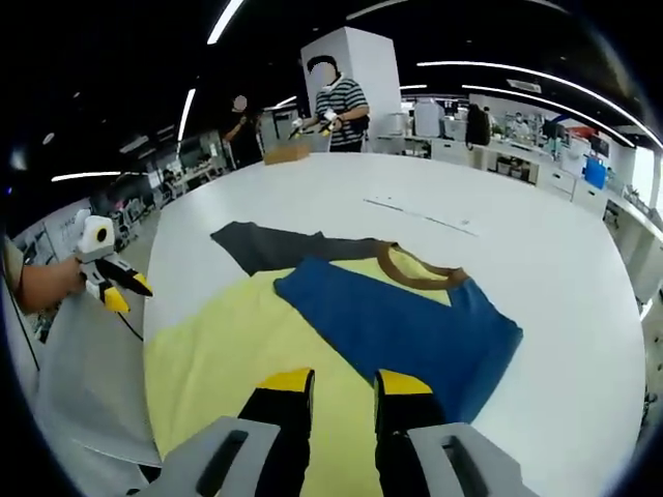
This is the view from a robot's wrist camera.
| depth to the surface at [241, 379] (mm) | 191 |
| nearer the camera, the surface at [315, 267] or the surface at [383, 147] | surface at [315, 267] |
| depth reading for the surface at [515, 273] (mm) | 251 |
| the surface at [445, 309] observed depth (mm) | 225 |
